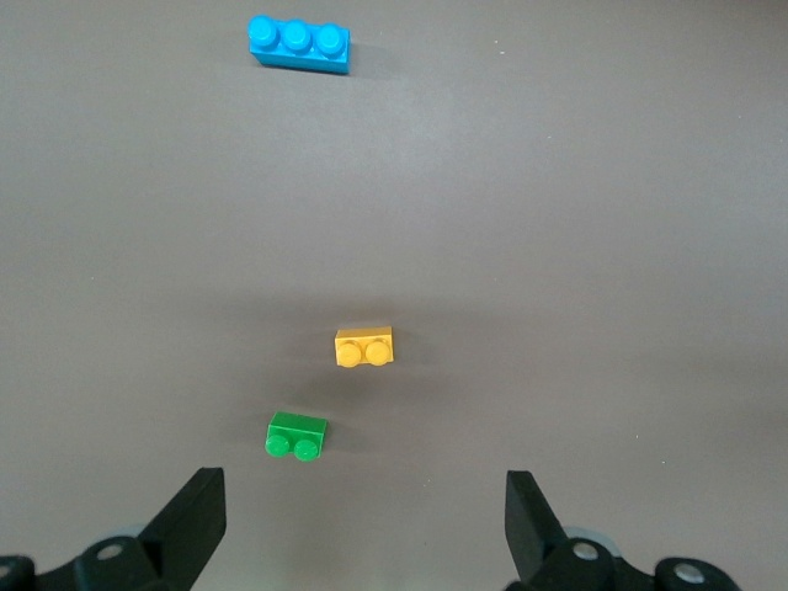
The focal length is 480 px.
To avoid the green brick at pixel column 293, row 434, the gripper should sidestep right.
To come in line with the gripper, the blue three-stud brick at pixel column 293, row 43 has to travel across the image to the right.
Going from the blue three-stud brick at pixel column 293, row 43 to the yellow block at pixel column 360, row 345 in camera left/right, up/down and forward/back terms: 0.058 m to the right, 0.290 m down and 0.066 m forward.
